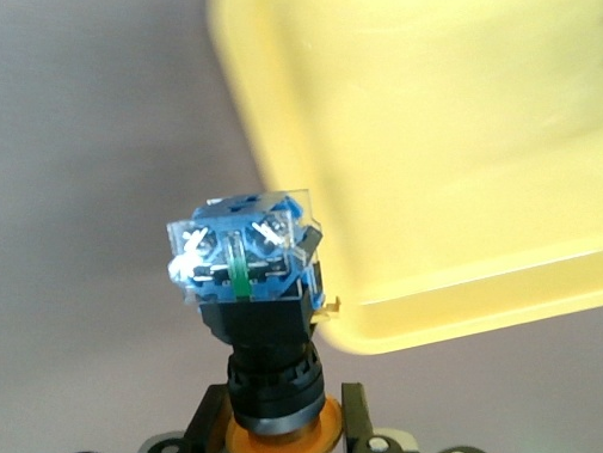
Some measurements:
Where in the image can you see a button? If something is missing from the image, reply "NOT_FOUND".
x=251, y=298
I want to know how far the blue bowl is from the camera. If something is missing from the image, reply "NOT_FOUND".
NOT_FOUND
